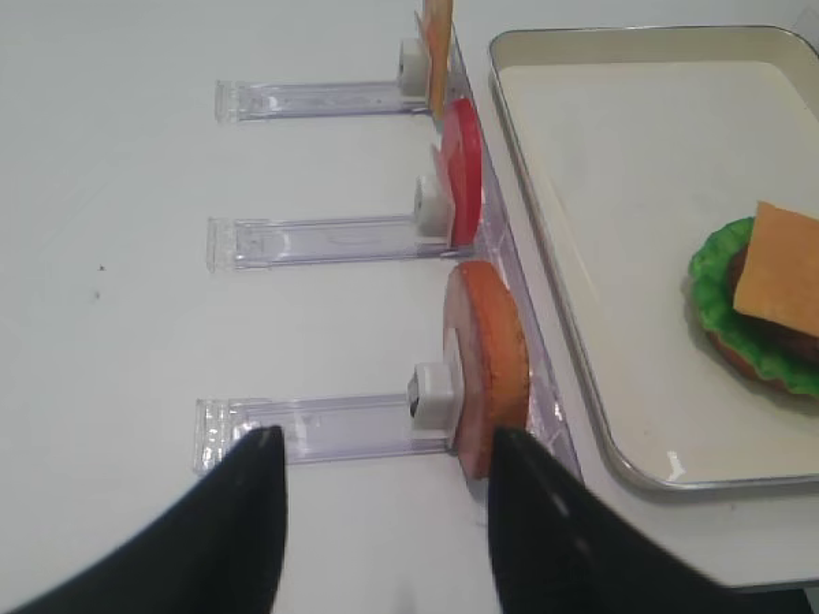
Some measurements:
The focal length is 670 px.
How far must you still advance to be level with the white tray located at <652, 136>?
A) 758 millimeters
B) 383 millimeters
B)
What's the remaining forward stroke to the thin pale orange cheese slice located at <778, 287>?
A) 314 millimeters
B) 211 millimeters
B)
Identify whether the thin pale orange cheese slice located at <778, 287> is left or right of the gripper in the image.
A) left
B) right
B)
how much up/down does the arm need to go, in the gripper frame, to face the white tray located at <652, 136> straight on
(in mm)
2 millimeters up
Please say if the white tray located at <652, 136> is on the left or right of the tool.
A) right
B) left
A)
